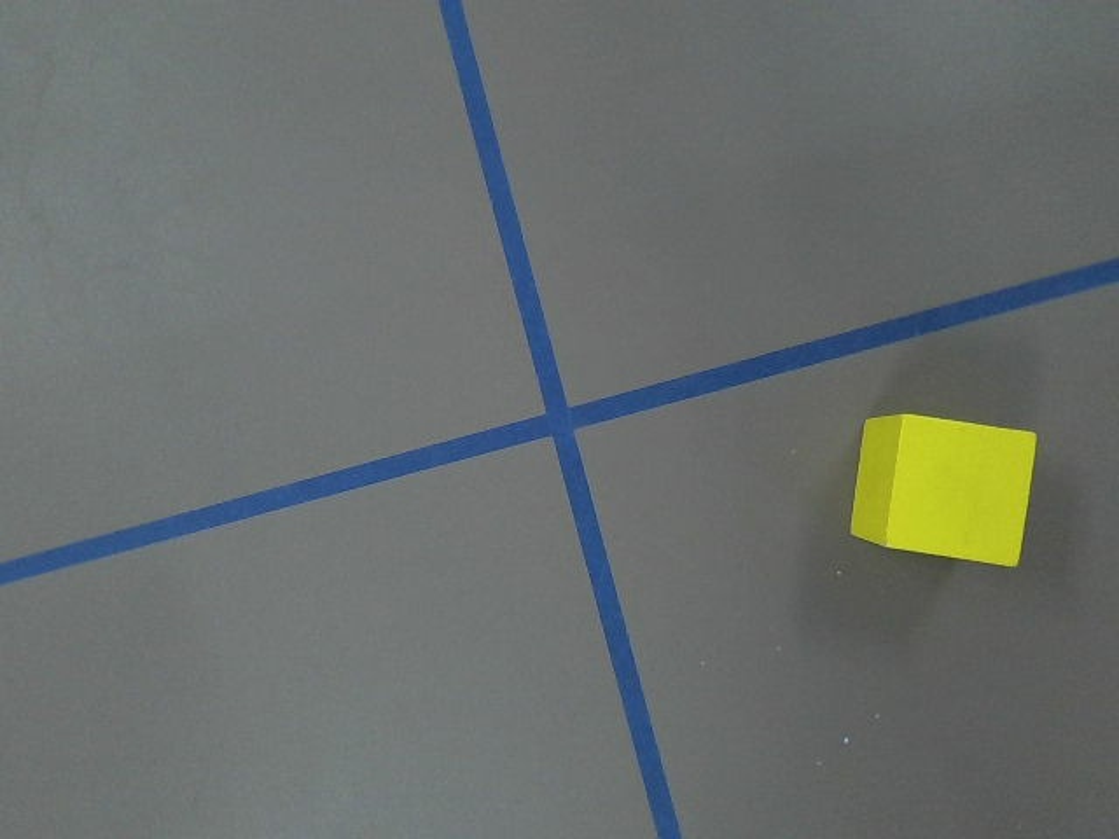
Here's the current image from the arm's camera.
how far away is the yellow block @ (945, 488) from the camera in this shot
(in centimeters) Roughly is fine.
30 centimeters.
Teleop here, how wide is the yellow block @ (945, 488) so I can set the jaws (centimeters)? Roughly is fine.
6 centimeters.
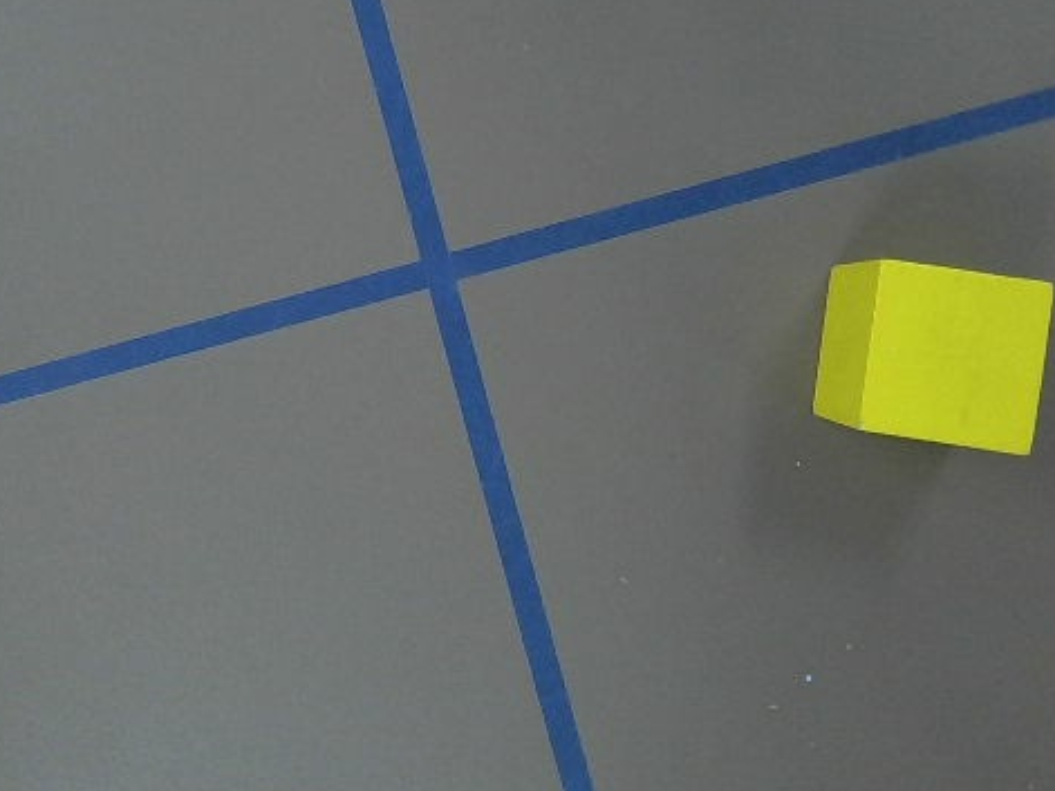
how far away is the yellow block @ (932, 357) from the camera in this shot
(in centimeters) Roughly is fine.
30 centimeters.
